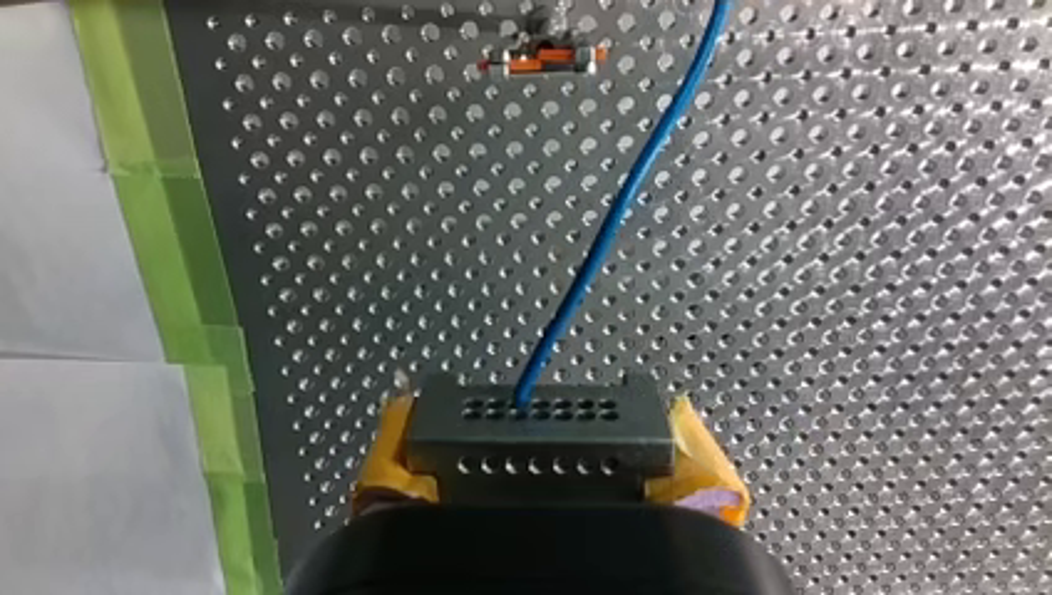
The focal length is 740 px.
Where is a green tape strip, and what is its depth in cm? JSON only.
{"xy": [122, 28], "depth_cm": 38.4}
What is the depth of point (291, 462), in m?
0.494
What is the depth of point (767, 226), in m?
0.419
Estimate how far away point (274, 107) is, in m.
0.398
